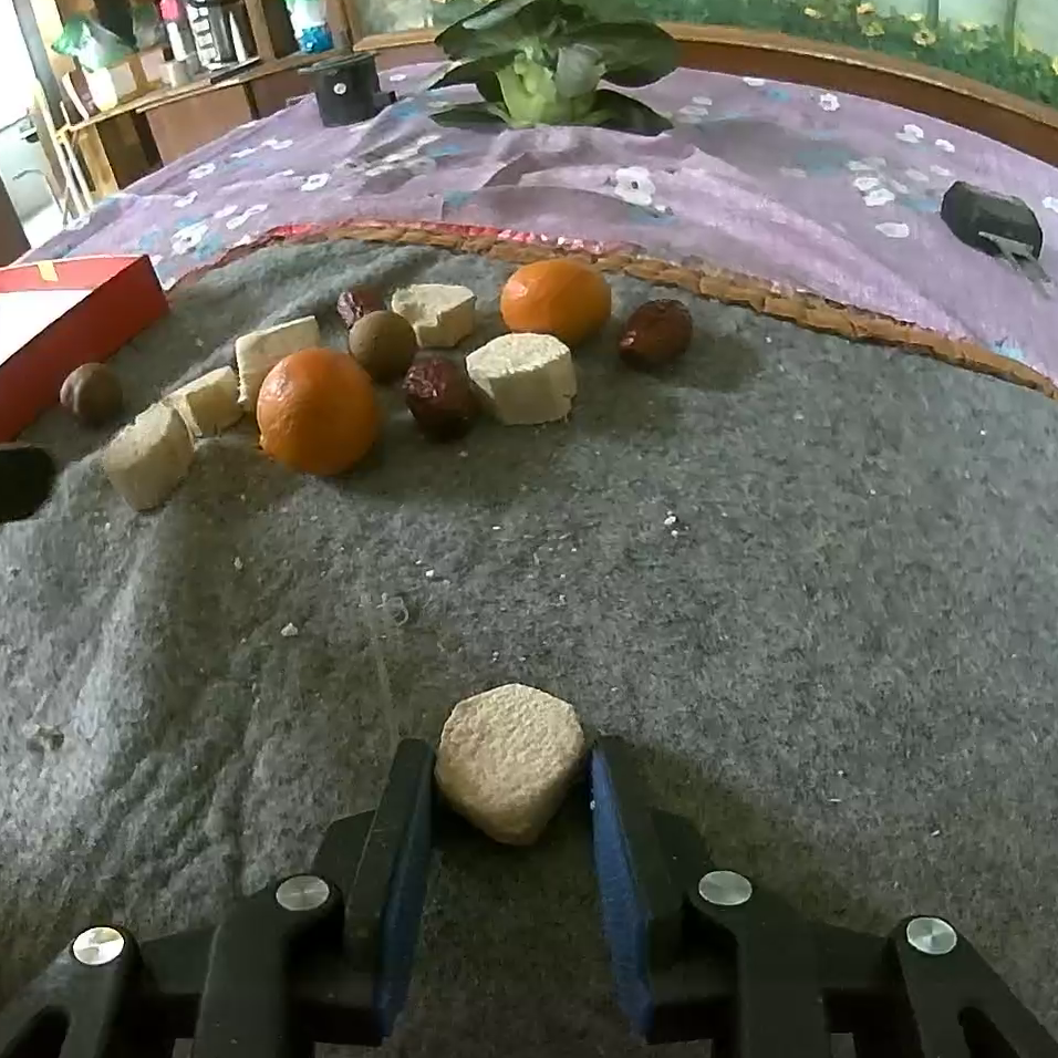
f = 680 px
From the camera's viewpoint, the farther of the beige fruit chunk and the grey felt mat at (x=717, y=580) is the grey felt mat.
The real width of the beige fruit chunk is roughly 2.5 cm.
